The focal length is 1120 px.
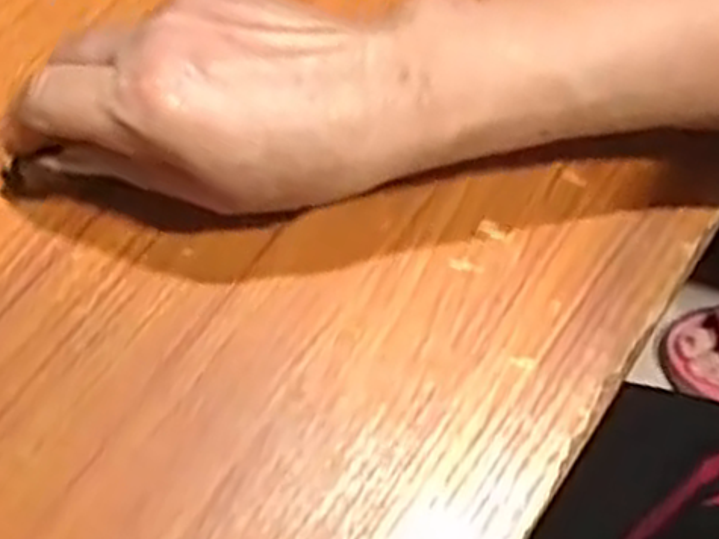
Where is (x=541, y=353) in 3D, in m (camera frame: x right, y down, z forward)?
(0.061, 0.027, 0.392)

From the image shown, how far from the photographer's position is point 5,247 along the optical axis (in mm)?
395

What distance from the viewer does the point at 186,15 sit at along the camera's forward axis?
0.341 m

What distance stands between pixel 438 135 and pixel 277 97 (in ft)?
0.168

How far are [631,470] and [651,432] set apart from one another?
2.4 cm

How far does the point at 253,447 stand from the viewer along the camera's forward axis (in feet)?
1.231

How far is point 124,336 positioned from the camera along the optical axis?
38.7 cm

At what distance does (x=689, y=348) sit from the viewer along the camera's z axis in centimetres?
98.9

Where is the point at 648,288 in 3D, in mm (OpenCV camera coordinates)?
(99, 5, 400)

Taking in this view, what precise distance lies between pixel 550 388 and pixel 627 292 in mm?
44

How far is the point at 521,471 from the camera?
0.378 meters

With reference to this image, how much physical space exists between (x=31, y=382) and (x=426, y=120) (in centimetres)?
15.9

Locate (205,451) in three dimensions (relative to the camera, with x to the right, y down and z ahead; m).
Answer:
(-0.051, 0.059, 0.374)

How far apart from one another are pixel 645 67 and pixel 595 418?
4.59 inches

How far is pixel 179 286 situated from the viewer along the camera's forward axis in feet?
1.288

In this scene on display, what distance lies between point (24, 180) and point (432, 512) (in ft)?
0.588

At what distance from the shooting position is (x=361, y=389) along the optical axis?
15.15 inches

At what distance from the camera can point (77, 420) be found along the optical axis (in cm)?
37.4
